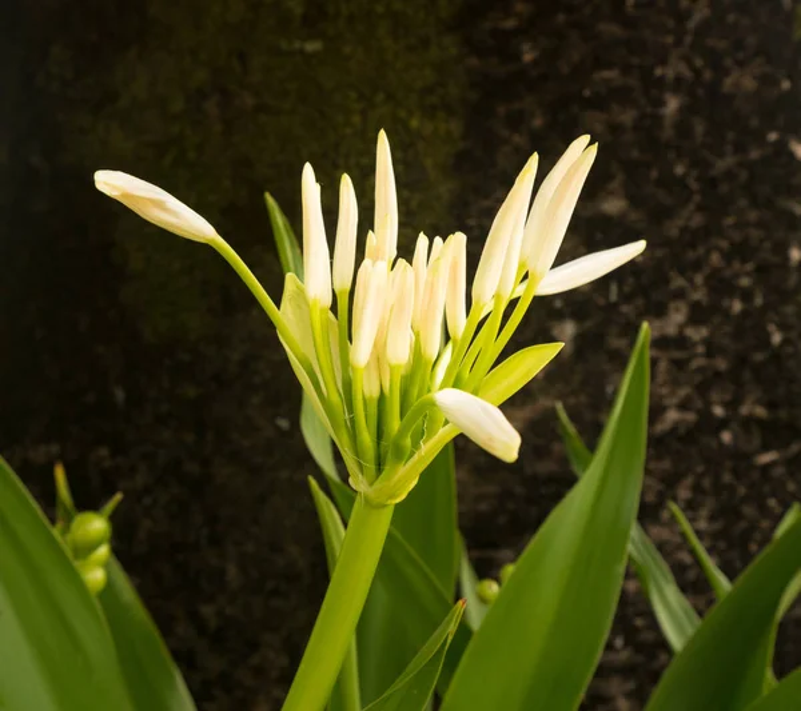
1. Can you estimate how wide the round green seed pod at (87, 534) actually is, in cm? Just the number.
2.0
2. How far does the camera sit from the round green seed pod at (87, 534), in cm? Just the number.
56.1
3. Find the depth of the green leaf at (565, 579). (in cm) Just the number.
54.9
